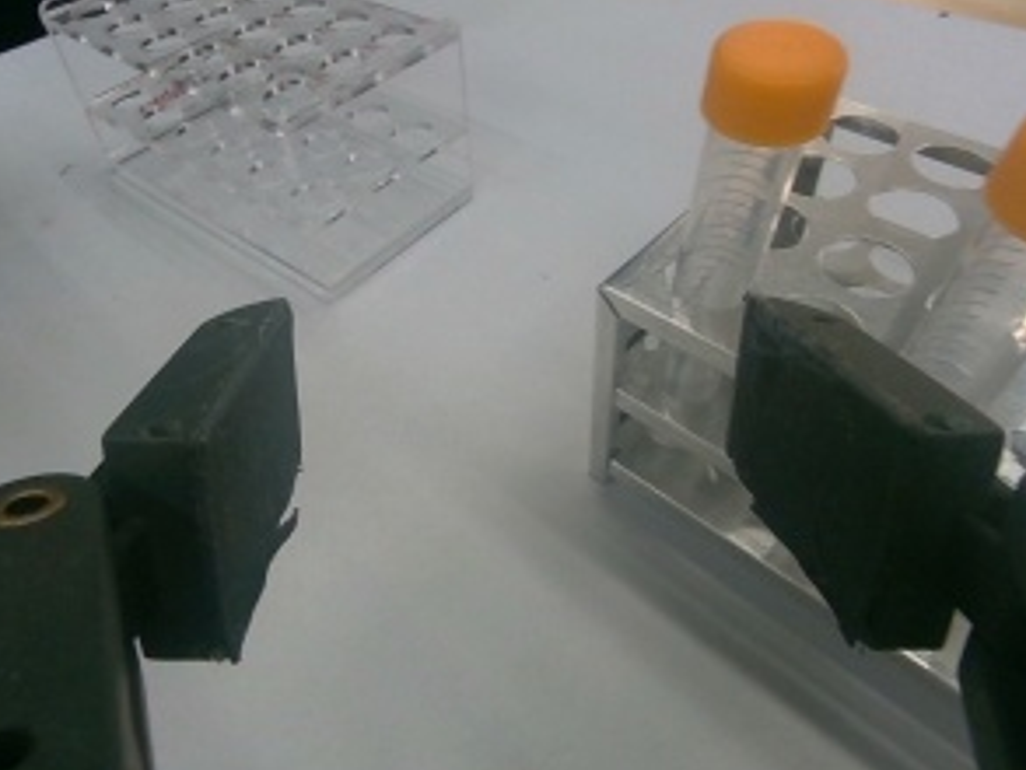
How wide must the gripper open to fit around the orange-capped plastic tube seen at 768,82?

~20 millimeters.

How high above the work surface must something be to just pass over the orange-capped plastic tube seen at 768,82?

~127 millimeters.

